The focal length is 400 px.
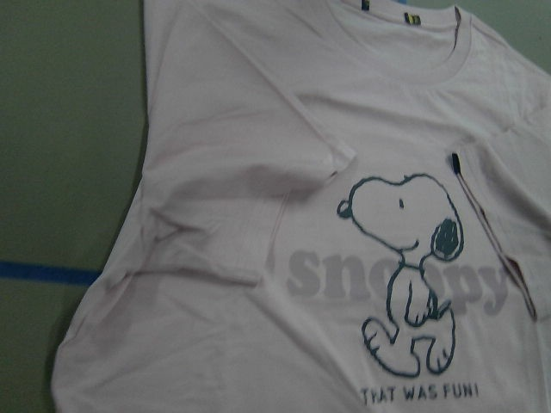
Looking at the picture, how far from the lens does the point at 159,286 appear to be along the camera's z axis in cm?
25.9

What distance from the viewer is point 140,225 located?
0.860 feet

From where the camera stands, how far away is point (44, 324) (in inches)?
9.25

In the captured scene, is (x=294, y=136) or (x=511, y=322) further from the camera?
(x=511, y=322)

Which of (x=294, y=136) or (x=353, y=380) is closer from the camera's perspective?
(x=353, y=380)

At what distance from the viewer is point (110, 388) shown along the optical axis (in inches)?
9.37

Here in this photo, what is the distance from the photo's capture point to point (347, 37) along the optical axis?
357 mm

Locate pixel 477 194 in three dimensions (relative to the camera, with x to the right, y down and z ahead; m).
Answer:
(0.184, -0.013, 0.366)

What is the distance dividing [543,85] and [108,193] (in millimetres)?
453

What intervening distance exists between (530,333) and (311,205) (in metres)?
0.232

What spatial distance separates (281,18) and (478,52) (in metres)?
0.214

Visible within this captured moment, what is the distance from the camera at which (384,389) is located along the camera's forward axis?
29.5 centimetres

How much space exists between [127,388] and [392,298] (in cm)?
19.8

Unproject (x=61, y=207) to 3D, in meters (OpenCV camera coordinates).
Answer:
(-0.135, -0.001, 0.252)

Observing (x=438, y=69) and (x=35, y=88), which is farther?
(x=438, y=69)

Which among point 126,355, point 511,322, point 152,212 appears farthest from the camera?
point 511,322

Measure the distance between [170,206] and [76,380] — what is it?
11.8cm

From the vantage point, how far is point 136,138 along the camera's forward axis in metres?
0.277

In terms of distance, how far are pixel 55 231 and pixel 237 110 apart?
15.1cm

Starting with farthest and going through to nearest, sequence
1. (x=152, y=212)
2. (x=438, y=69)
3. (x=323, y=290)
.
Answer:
(x=438, y=69), (x=323, y=290), (x=152, y=212)

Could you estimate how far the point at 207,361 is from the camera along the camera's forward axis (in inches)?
10.20

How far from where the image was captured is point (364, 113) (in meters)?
0.346

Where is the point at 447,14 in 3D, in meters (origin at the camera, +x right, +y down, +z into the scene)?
(0.174, -0.198, 0.406)
